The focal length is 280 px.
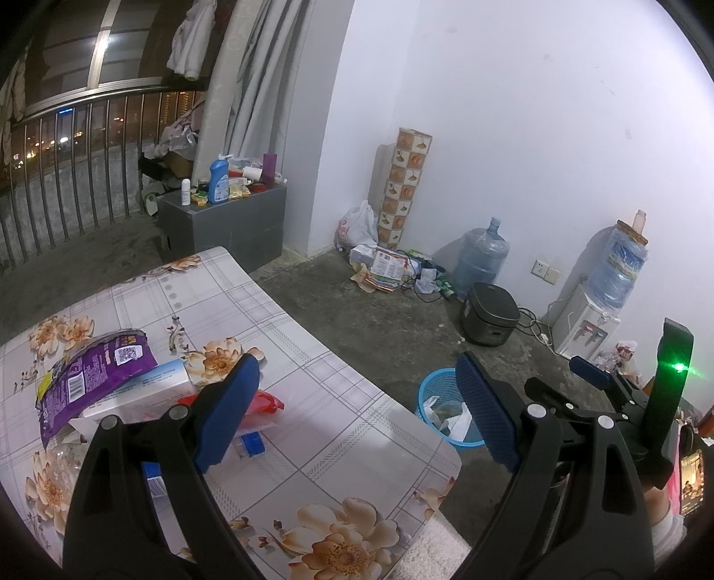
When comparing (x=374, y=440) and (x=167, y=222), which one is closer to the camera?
(x=374, y=440)

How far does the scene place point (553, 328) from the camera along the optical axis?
4.333 feet

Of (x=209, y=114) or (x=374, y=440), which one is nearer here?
(x=374, y=440)

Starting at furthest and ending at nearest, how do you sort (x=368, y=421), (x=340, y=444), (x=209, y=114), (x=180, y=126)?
(x=180, y=126) > (x=209, y=114) > (x=368, y=421) > (x=340, y=444)

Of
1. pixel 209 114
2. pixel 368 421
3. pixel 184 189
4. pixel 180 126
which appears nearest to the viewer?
pixel 368 421

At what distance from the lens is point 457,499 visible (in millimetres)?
571

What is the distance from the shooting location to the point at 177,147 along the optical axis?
44.91 inches

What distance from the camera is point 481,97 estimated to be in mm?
1151

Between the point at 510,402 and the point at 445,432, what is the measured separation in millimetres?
673

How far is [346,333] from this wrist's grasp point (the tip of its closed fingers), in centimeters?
97.2

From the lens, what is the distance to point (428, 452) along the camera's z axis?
26.5 cm

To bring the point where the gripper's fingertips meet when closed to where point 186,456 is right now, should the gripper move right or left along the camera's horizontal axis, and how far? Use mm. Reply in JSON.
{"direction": "left", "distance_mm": 44}

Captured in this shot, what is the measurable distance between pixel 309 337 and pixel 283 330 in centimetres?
4.0

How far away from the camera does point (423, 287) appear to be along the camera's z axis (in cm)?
143.2

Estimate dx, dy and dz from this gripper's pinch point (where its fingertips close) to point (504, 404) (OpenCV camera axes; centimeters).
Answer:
(4.6, 0.3, -5.9)

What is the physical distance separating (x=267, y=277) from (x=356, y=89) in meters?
1.068

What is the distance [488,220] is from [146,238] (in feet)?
6.992

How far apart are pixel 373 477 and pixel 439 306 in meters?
1.207

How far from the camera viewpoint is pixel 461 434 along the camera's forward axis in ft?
1.972

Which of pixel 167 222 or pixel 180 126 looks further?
pixel 180 126

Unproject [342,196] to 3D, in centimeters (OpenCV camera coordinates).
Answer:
(-9.7, -50.2, 151.9)

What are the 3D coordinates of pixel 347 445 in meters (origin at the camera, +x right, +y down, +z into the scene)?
(-0.012, 0.174, 0.260)

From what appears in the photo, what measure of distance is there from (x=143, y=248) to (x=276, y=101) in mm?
1173

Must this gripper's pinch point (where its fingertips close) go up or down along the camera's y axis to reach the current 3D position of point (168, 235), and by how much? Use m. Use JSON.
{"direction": "up", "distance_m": 0.250}

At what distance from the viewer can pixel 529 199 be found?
1239mm

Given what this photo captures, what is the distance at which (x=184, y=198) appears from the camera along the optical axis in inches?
34.65

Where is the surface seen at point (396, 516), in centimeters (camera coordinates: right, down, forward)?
(3.7, 22.7, 19.4)
